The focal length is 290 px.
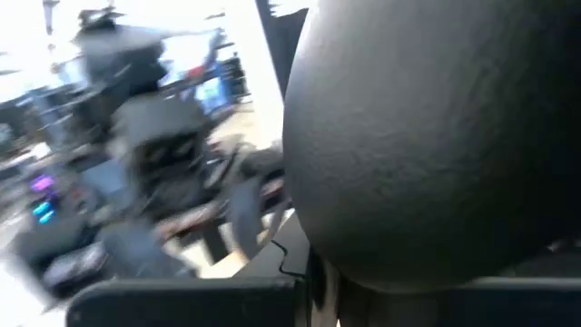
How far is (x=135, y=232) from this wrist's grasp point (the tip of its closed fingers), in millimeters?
131

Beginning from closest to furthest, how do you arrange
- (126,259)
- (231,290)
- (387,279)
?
(231,290)
(387,279)
(126,259)

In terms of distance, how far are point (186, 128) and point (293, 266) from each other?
0.163m

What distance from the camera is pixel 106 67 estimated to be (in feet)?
0.675

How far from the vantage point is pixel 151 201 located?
7.98 inches

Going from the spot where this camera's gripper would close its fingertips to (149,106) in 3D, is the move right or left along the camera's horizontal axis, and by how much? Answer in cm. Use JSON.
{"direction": "left", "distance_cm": 10.4}

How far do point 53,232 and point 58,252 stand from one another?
1.3 cm

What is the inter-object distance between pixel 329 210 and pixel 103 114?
229 millimetres

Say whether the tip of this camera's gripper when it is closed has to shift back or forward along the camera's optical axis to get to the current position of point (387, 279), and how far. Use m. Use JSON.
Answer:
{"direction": "back", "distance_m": 0.052}

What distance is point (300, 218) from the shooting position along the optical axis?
0.072 m

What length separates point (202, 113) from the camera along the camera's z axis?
0.209 m

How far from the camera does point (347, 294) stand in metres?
0.077

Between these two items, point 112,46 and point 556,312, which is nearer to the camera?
point 556,312

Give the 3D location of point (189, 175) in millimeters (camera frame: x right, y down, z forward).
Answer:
(-78, 7, 220)

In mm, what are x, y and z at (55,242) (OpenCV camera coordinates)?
(-148, 48, 181)

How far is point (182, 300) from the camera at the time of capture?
0.036m

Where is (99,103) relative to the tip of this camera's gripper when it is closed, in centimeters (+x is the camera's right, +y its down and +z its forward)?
(-15.6, -6.6, 10.9)

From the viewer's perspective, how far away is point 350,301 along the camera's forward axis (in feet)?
0.245

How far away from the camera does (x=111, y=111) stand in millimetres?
222

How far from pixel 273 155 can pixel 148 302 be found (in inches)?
8.42

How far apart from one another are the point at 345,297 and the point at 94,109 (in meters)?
0.234

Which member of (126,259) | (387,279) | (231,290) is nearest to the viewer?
(231,290)

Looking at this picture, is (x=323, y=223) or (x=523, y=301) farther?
(x=323, y=223)

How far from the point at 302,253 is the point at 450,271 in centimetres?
3.1

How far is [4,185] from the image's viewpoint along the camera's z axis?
3.379 metres

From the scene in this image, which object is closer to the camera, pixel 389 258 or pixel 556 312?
pixel 556 312

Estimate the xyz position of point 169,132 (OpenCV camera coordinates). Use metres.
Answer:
(-0.081, -0.022, 0.192)
